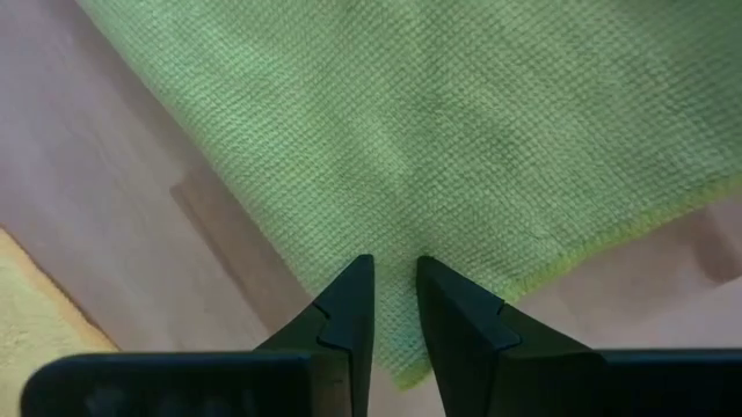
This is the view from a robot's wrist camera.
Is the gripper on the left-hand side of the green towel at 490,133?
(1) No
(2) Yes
2

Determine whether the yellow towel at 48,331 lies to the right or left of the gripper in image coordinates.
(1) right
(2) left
2

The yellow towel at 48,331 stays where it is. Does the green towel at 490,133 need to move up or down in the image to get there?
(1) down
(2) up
1

